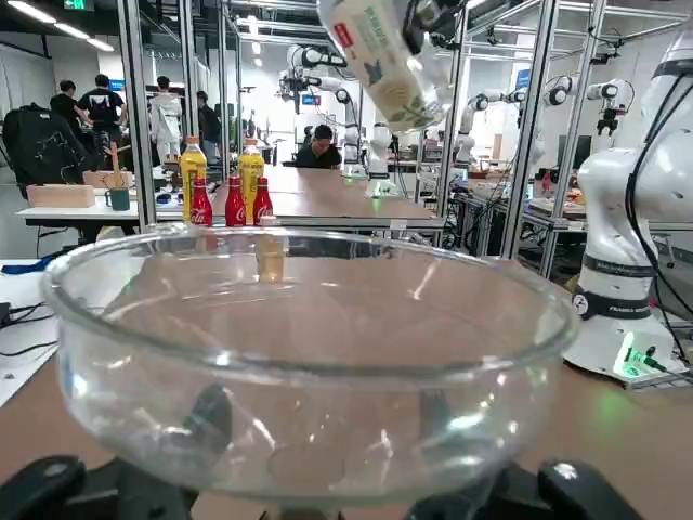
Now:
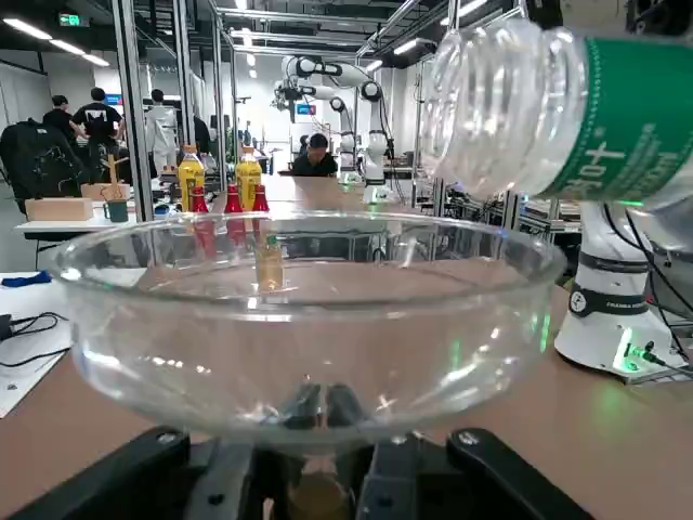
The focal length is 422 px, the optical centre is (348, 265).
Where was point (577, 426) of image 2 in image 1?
[575, 430]
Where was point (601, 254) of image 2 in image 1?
[605, 257]
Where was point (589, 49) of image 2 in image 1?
moved
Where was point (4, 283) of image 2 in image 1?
[5, 270]
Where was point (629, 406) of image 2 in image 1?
[628, 412]
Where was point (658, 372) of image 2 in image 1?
[659, 377]
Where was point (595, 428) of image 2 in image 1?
[593, 433]
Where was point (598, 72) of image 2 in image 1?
moved
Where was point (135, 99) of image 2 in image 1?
[138, 87]
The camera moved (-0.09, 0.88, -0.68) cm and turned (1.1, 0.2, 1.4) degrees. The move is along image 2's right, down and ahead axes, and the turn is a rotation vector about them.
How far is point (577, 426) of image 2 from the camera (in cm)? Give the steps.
Match in image 1: (575, 430)
Lens distortion: small
Corrected for the turn = (575, 430) rotated by (-1.1, -0.2, -1.4) degrees = (579, 433)
Disparity in y = 433 - 426 = 7 px, too small to triangulate
Depth ≈ 61.5 cm
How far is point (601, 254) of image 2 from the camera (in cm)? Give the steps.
Match in image 1: (605, 257)
Lens distortion: small
Corrected for the turn = (605, 257) rotated by (-1.1, -0.2, -1.4) degrees = (603, 259)
Disparity in y = 259 - 254 = 5 px, too small to triangulate
Depth ≈ 72.9 cm
